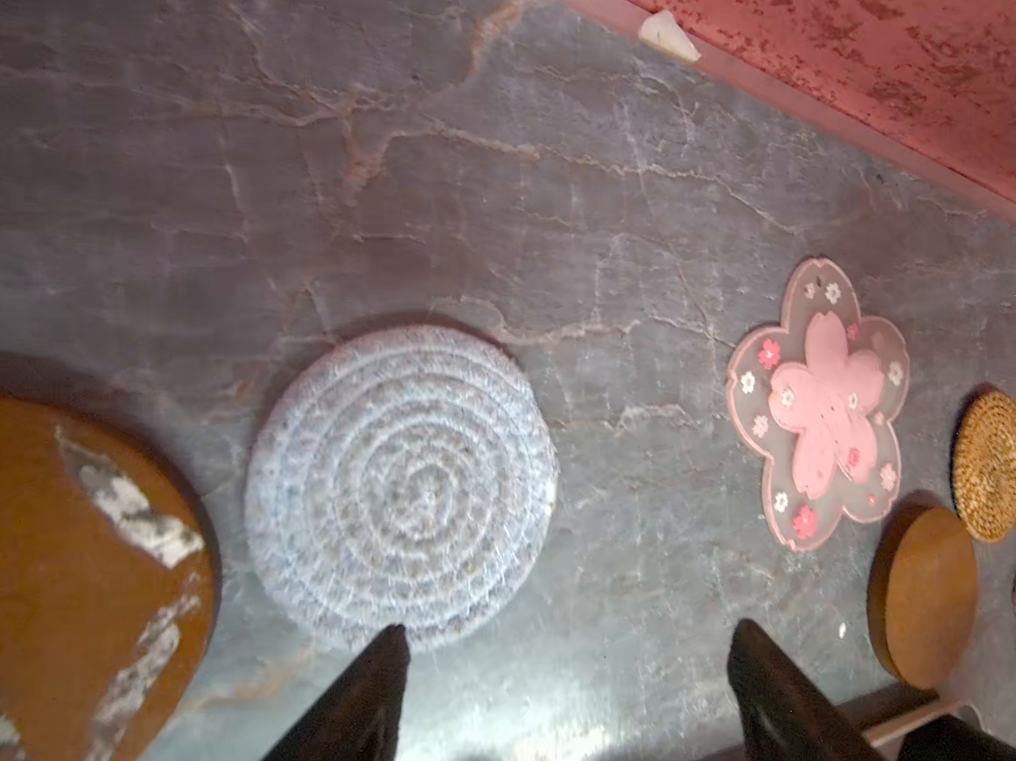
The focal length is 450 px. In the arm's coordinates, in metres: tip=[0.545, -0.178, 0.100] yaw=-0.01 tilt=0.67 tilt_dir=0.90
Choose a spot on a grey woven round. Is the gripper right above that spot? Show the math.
Grey woven round: pixel (402, 487)
Spot straight below the gripper: (475, 547)
Error right in the picture ≈ -0.026 m
Error up in the picture ≈ 0.023 m
Picture right, in the arm's axes = (cos(yaw), sin(yaw)) = (cos(-0.01), sin(-0.01)) = (1.000, -0.010)
Picture up, in the arm's axes = (-sin(yaw), cos(yaw)) = (0.010, 1.000)
Move = error right × picture right + error up × picture up = -0.026 × (1.000, -0.010) + 0.023 × (0.010, 1.000) = (-0.026, 0.023) m
Target = tip + move = (0.545, -0.178) + (-0.026, 0.023) = (0.519, -0.155) m
Length of the move = √((-0.026)² + 0.023²) = 0.035 m
Lined up (within 0.02 m)? 0.035 ≥ 0.02, so no
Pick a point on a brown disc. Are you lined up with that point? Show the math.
Brown disc: pixel (43, 584)
Spot straight below the gripper: (475, 547)
Error right in the picture ≈ -0.112 m
Error up in the picture ≈ 0.006 m (measured parallel to the ground, though from here the point appears below the landing spot)
Picture right, in the arm's axes = (cos(yaw), sin(yaw)) = (cos(-0.01), sin(-0.01)) = (1.000, -0.010)
Picture up, in the arm's axes = (-sin(yaw), cos(yaw)) = (0.010, 1.000)
Move = error right × picture right + error up × picture up = -0.112 × (1.000, -0.010) + 0.006 × (0.010, 1.000) = (-0.112, 0.007) m
Target = tip + move = (0.545, -0.178) + (-0.112, 0.007) = (0.433, -0.171) m
Length of the move = √((-0.112)² + 0.007²) = 0.112 m
Lined up (within 0.02 m)? 0.112 ≥ 0.02, so no
